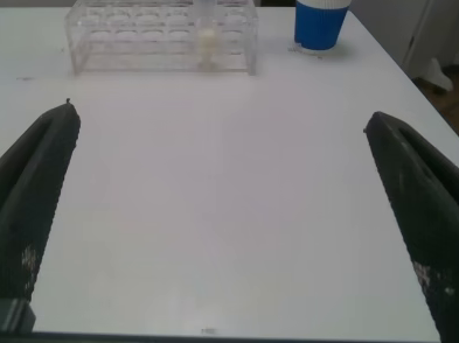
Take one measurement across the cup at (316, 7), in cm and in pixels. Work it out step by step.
True size ≈ 6.5 cm
Opposite edges: (297, 0), (343, 17)
Size in the image = √((343 - 297)² + (17 - 0)²) = 49 px
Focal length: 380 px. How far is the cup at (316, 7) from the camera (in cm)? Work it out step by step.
Distance = focal length · true size / size in the image = 380 · 6.5 / 49 = 50.4 cm
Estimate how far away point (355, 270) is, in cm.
27.6
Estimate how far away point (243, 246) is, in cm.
29.3
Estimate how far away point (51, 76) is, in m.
0.50
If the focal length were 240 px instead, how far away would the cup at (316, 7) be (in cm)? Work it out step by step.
Distance = focal length · true size / size in the image = 240 · 6.5 / 49 = 31.8 cm
